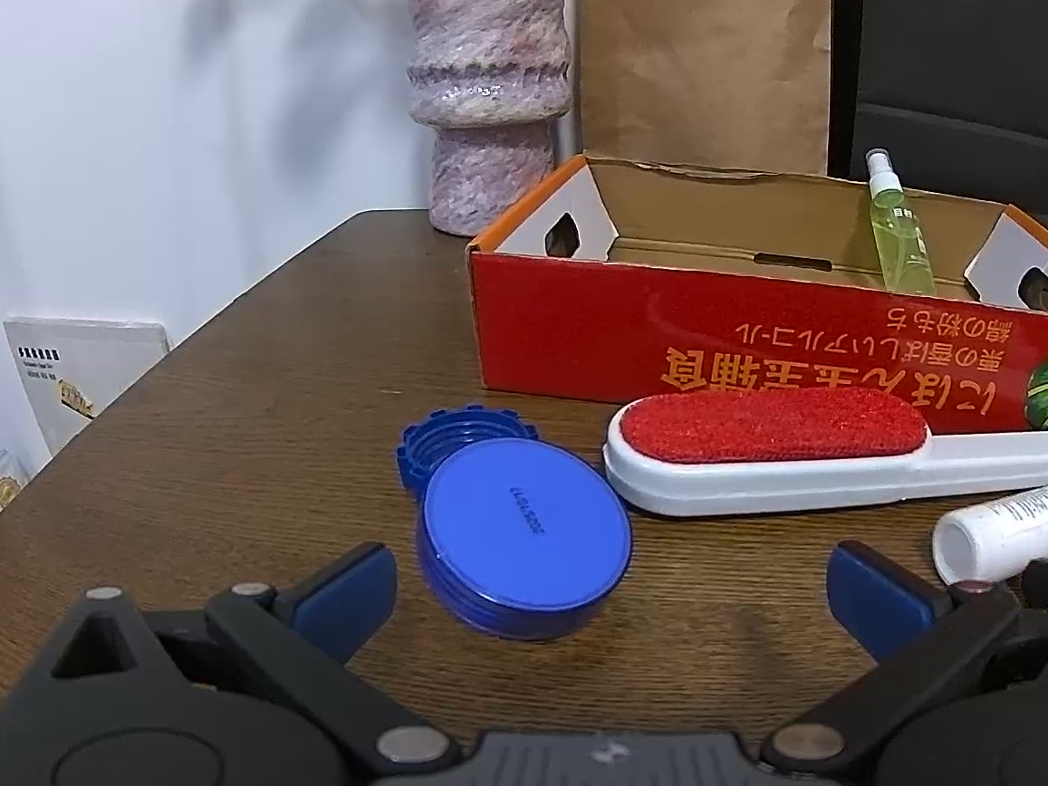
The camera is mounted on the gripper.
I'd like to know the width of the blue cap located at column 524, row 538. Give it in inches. 2.5in
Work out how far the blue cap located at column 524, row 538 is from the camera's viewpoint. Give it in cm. 19.5cm
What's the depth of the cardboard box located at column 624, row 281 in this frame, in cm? 28.0cm
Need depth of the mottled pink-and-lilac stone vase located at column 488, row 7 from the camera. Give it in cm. 43.1cm
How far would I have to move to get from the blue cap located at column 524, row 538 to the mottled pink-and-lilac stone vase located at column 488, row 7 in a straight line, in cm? 39.9cm
